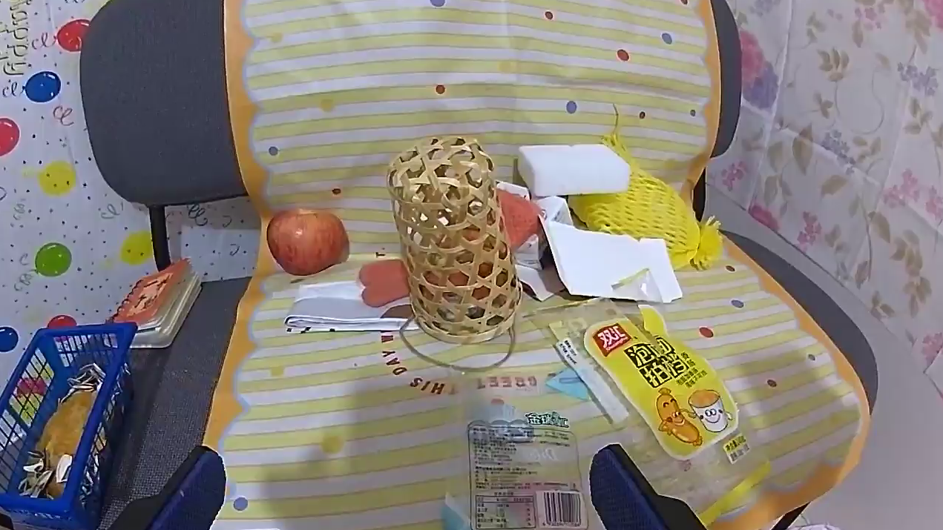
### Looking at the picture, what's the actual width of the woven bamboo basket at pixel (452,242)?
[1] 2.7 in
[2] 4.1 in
1

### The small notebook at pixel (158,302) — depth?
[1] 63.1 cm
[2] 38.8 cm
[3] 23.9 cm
2

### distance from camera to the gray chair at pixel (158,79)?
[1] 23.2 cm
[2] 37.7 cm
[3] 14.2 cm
2

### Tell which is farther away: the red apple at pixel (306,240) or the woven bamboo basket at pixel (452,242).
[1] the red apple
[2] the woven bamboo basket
1

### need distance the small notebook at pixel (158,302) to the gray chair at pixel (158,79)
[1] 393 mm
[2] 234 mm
2

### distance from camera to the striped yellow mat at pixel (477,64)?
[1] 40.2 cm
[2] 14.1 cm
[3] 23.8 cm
1

